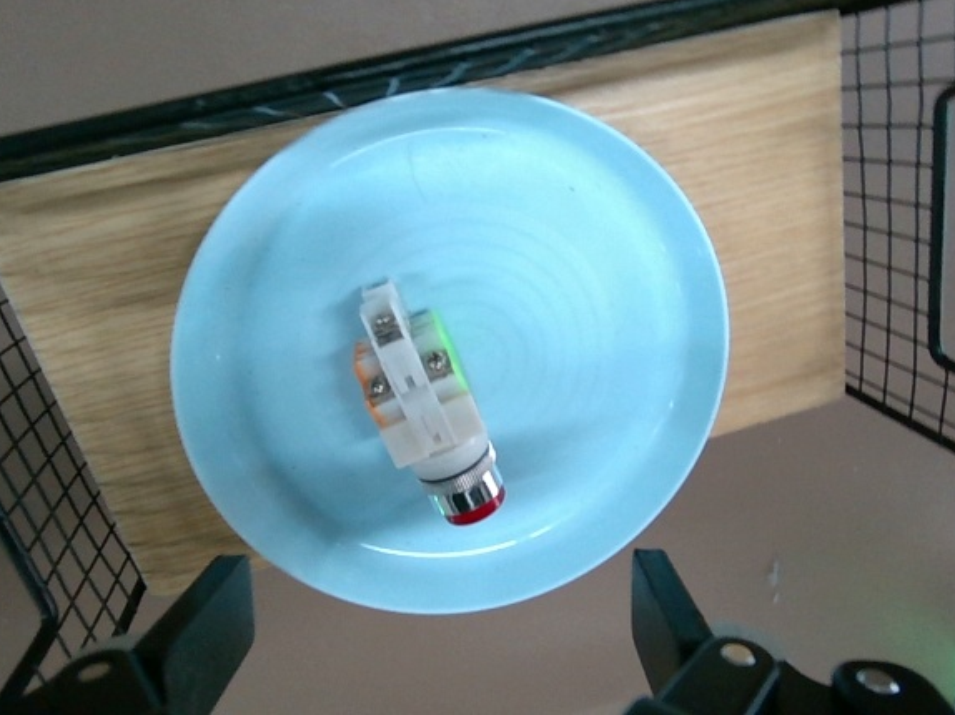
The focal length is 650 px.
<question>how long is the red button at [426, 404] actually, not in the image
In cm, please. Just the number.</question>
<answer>8.4</answer>
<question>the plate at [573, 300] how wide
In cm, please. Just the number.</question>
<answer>18.5</answer>
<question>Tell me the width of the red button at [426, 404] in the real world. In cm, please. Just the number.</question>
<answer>2.9</answer>
